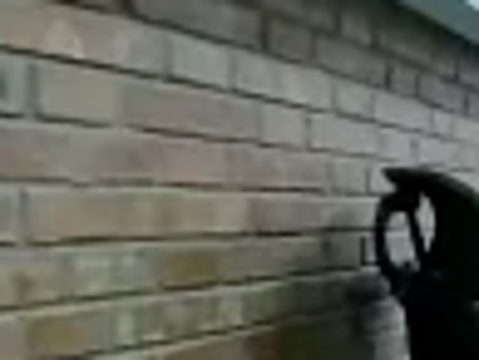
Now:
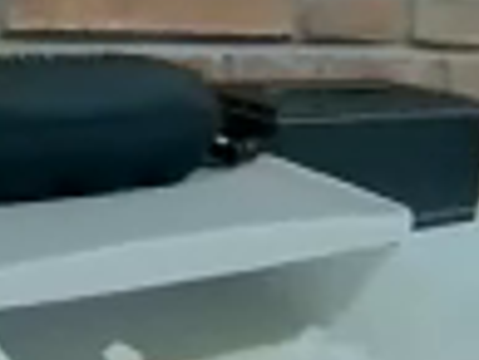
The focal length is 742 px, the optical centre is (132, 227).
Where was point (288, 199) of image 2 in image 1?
out of view
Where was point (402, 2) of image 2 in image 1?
out of view
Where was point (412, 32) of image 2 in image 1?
out of view
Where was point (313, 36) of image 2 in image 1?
out of view
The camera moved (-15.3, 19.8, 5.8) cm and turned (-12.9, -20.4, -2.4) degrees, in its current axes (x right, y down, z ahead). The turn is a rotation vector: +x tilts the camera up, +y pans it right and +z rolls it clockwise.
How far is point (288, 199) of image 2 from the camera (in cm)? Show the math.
Same point in image 1: out of view, so can't triangulate
Estimated depth ≈ 29.4 cm
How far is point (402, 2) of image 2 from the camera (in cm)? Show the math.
Same point in image 1: out of view, so can't triangulate
Estimated depth ≈ 60.0 cm
